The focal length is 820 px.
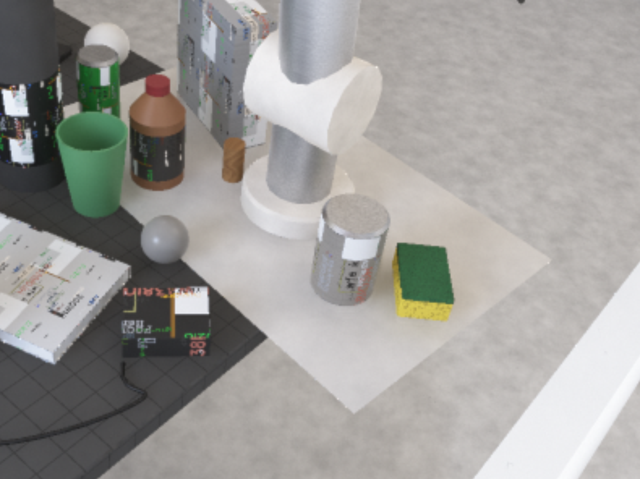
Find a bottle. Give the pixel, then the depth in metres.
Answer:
(157, 136), 0.972 metres

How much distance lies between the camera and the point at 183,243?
91.0 cm

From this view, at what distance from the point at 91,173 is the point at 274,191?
21.9 cm

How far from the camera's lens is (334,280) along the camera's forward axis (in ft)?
2.93

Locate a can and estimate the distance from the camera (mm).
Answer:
(98,80), 995 mm

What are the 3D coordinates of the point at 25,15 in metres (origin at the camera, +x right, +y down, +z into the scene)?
(-0.311, -0.236, 0.844)

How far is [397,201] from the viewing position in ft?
3.53

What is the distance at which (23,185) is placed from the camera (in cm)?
98.4

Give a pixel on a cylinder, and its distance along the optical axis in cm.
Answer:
(234, 159), 103.3 cm

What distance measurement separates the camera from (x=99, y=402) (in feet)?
2.57

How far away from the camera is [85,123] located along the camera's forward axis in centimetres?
95.6

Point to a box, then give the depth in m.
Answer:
(219, 52), 1.036 m

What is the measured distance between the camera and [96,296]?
857 millimetres

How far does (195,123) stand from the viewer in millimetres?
1147

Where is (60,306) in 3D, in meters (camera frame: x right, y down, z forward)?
(-0.270, 0.070, 0.840)

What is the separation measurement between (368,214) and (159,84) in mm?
297
